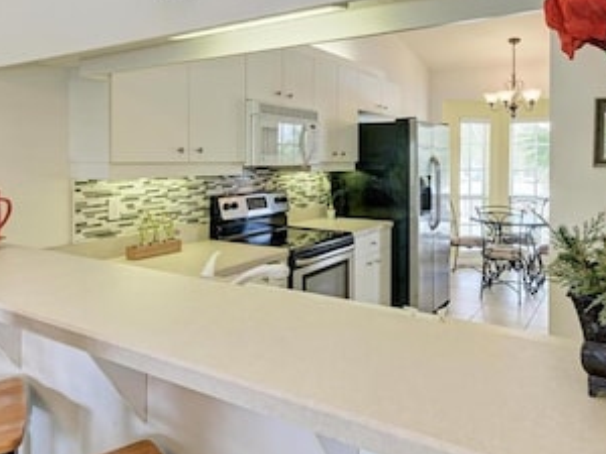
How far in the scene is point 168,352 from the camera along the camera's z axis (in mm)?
1015

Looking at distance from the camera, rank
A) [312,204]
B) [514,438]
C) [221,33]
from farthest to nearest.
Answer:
1. [312,204]
2. [221,33]
3. [514,438]

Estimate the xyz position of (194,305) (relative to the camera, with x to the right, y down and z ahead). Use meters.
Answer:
(-0.26, 0.18, 1.33)

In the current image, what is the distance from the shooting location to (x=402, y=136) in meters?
4.39

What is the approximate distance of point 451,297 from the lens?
18.6ft

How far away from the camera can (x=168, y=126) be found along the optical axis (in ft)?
8.98

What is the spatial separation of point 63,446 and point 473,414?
1569mm

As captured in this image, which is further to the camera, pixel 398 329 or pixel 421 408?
pixel 398 329

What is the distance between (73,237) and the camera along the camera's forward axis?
2.76 m

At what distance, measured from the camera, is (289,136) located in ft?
11.6

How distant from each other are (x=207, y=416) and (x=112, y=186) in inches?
72.9

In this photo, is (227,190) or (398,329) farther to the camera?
(227,190)

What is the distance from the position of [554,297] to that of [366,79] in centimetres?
268

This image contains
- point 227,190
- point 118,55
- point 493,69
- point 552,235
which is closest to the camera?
point 552,235

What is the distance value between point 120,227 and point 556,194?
226 cm

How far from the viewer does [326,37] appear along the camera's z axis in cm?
147

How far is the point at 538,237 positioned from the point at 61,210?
192 inches

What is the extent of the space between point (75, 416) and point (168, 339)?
0.93 meters

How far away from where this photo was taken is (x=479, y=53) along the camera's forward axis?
17.7 feet

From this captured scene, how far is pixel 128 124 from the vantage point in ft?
8.46

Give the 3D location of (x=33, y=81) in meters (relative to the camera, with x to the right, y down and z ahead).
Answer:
(-1.28, -0.71, 2.47)

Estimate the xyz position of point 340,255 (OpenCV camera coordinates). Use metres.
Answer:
(0.26, 0.17, 3.72)

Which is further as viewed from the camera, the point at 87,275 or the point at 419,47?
the point at 419,47
